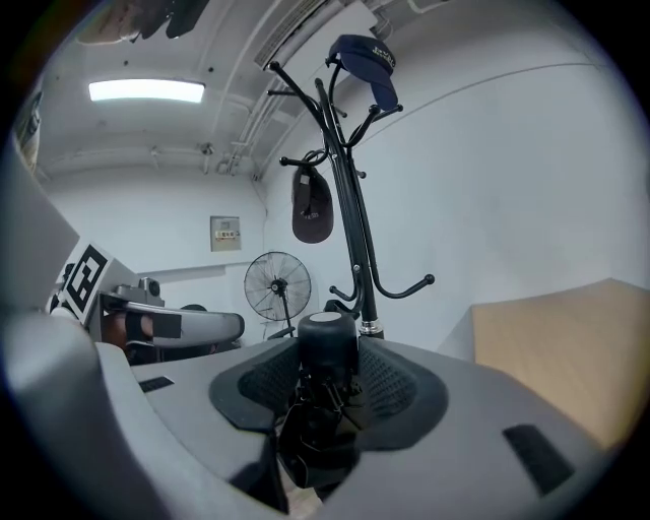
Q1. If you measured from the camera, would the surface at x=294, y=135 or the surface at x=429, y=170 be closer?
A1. surface at x=429, y=170

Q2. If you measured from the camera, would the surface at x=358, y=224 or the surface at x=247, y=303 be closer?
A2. surface at x=358, y=224

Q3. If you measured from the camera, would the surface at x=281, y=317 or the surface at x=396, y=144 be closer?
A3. surface at x=396, y=144

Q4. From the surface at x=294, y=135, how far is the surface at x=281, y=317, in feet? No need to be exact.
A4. 9

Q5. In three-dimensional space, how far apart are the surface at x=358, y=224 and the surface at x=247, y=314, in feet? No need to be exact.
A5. 8

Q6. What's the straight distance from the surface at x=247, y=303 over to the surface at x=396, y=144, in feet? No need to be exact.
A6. 9

